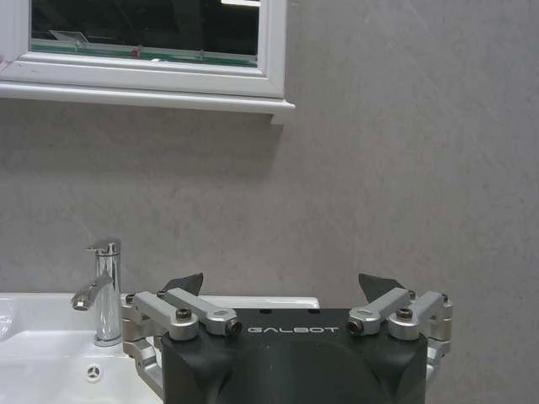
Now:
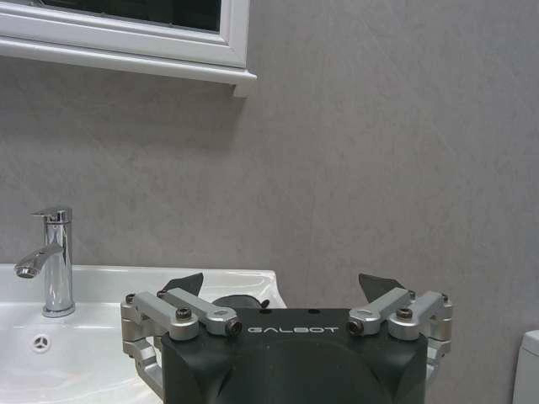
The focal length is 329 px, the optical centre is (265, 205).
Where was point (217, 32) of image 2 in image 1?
[256, 65]
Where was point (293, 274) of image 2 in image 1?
[336, 301]
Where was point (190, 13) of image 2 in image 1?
[228, 49]
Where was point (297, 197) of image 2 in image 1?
[338, 221]
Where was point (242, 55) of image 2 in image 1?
[279, 86]
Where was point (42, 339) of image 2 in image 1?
[94, 369]
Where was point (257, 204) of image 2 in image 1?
[297, 230]
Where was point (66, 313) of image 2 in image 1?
[115, 342]
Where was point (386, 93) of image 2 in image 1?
[426, 111]
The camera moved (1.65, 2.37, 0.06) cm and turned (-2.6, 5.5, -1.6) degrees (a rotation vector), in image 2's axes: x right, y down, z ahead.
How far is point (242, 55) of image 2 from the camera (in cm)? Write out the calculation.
Same point in image 1: (279, 86)
Lens distortion: small
Corrected for the turn = (279, 86) rotated by (2.6, -5.5, 1.6) degrees = (251, 69)
Disparity in y = 69 - 55 = 14 px
Pixels from centre = 69 - 205 = -136 px
Depth = (focal length * move down - pixels from centre * move ahead) / disparity = (329 * 2.37 - (-136) * 0.06) / 14 = (779.73 - (-8.16)) / 14 = 787.89 / 14 = 56.3 cm
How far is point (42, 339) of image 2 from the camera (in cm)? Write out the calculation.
Same point in image 1: (94, 369)
Lens distortion: small
Corrected for the turn = (94, 369) rotated by (2.6, -5.5, 1.6) degrees = (51, 354)
Disparity in y = 354 - 339 = 15 px
Pixels from centre = 354 - 205 = 149 px
Depth = (focal length * move down - pixels from centre * move ahead) / disparity = (329 * 2.37 - 149 * 0.06) / 15 = (779.73 - 8.94) / 15 = 770.79 / 15 = 51.4 cm
